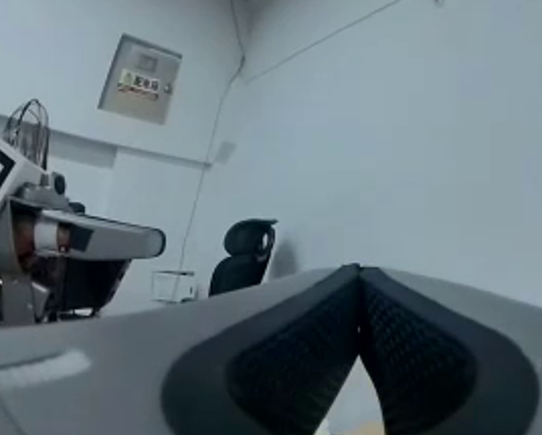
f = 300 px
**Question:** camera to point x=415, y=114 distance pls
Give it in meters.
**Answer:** 0.915 m

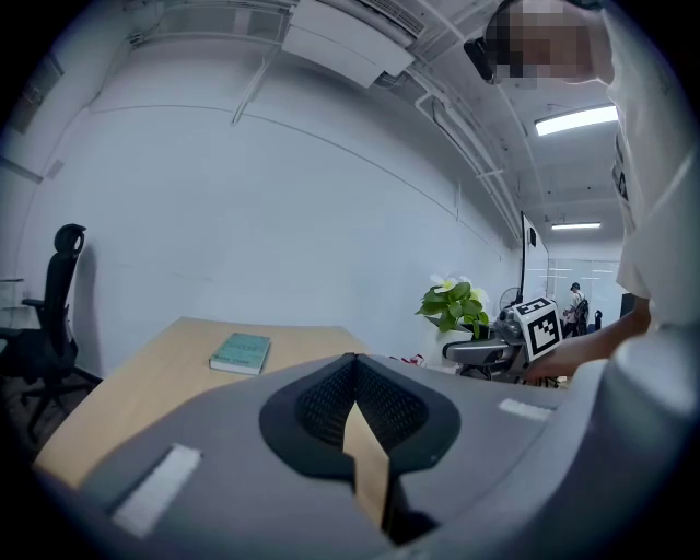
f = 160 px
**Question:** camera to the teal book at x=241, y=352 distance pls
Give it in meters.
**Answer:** 0.472 m

